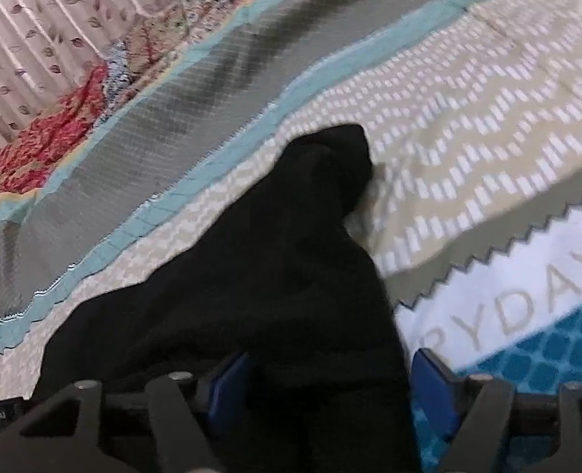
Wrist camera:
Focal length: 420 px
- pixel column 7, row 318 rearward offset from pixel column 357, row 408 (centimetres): 62
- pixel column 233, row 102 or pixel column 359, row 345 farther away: pixel column 233, row 102
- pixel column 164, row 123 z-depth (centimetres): 67
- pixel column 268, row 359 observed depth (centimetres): 15
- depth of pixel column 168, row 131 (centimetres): 67
